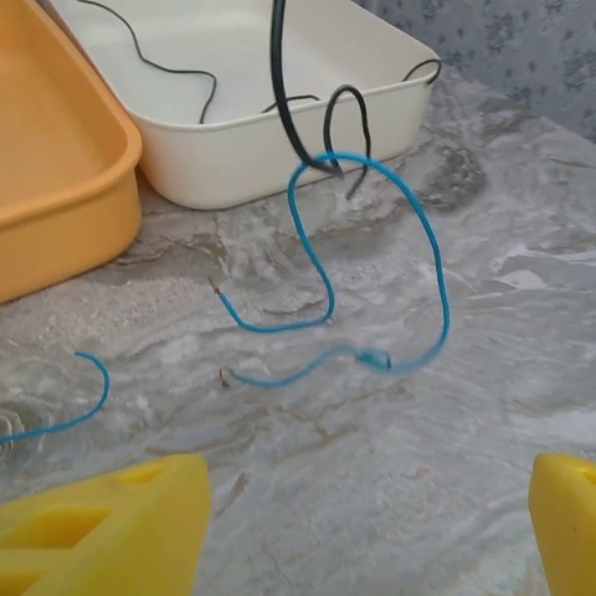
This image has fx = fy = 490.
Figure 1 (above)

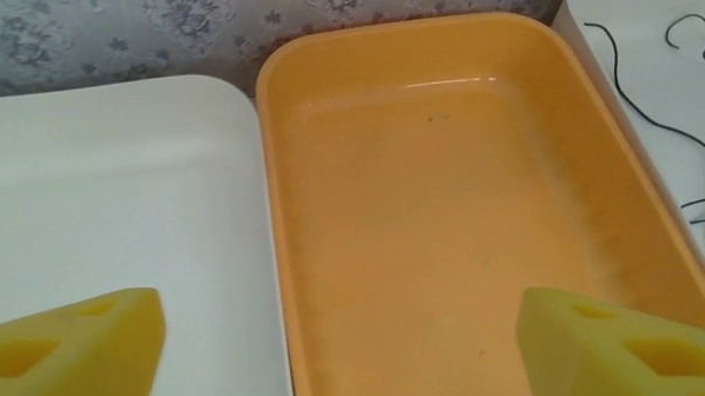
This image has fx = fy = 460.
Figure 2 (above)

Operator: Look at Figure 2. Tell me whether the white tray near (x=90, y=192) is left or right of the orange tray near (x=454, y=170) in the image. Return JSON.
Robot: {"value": "left"}
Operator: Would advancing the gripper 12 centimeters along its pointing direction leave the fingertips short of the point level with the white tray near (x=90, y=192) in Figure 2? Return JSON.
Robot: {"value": true}
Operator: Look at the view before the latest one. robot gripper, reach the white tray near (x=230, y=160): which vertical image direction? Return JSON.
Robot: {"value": "up"}
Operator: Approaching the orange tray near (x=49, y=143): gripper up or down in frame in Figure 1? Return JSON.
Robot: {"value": "up"}
